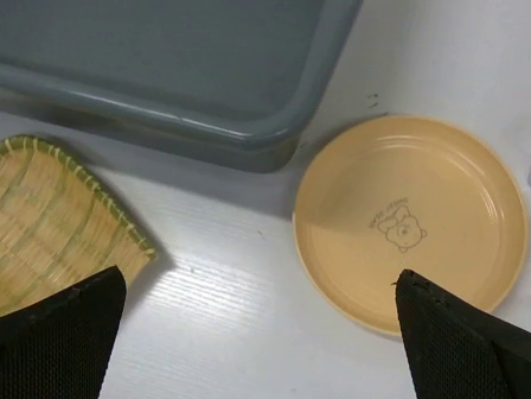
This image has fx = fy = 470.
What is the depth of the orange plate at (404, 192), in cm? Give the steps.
Real size: about 19.8 cm
Edges: (298, 249), (519, 192)
Apparent size = sqrt((519 - 298)^2 + (249 - 192)^2) = 228 px
Distance = focal length * real size / apparent size = 470 * 19.8 / 228 = 40.8 cm
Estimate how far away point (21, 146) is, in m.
0.453
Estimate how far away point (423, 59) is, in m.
0.472
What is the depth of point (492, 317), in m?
0.099
